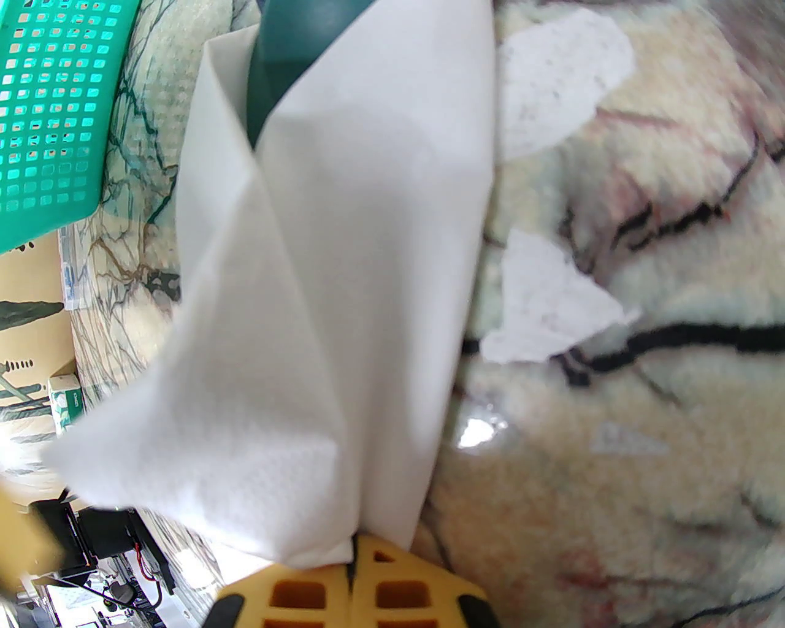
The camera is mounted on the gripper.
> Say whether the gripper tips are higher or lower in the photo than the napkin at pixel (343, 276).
lower
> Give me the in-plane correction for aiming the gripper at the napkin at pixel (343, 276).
0.4 centimeters left, 5.9 centimeters up
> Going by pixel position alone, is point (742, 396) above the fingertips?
yes
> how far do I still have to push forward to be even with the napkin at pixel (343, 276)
0.6 centimeters
